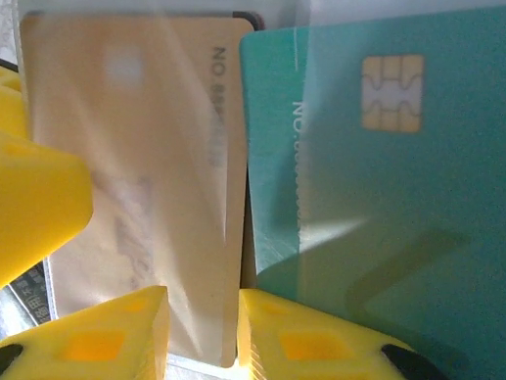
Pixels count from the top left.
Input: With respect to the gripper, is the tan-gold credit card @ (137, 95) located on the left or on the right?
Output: Left.
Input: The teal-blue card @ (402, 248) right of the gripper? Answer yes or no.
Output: Yes.
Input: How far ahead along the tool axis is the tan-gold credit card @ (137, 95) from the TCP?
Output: About 1.1 centimeters along the axis.
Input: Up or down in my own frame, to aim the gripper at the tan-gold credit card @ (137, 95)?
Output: Go up.
